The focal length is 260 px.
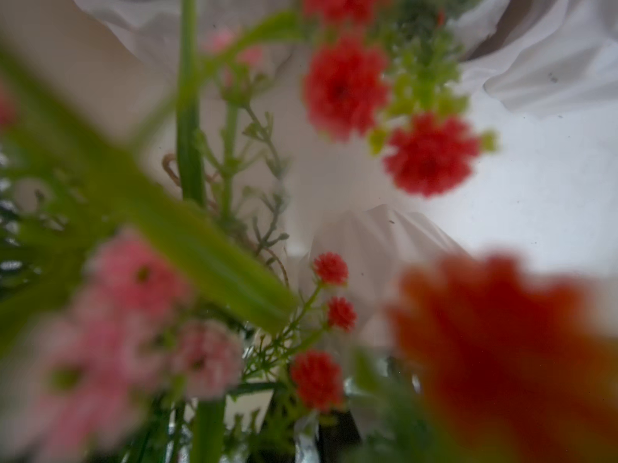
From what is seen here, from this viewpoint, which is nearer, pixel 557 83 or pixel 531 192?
pixel 557 83

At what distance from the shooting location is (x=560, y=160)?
0.162 meters

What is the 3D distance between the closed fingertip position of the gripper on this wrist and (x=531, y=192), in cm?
17.6

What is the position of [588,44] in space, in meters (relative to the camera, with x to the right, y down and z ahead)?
(0.102, -0.064, 0.094)

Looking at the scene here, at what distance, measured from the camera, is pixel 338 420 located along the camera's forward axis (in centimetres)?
6.9

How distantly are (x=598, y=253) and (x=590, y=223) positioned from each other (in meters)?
0.022

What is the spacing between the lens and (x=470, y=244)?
176 millimetres

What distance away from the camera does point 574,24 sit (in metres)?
0.091

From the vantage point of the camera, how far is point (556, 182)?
0.165 m

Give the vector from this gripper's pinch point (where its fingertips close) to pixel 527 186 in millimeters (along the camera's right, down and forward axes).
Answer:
(140, -76, 70)

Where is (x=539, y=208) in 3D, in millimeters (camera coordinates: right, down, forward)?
(150, -14, 169)

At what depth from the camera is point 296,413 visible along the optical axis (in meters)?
0.063

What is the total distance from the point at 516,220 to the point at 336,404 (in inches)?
6.67

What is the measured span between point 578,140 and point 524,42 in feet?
0.407

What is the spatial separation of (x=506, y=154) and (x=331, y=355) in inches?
6.58

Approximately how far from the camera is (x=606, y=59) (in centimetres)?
9.3

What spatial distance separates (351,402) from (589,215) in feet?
0.685

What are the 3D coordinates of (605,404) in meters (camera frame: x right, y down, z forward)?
(0.052, 0.028, 0.046)

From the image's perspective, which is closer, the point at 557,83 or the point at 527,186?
the point at 557,83

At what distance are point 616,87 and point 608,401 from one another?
12.0cm

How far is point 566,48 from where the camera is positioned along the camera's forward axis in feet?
0.323

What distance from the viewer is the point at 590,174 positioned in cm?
16.3
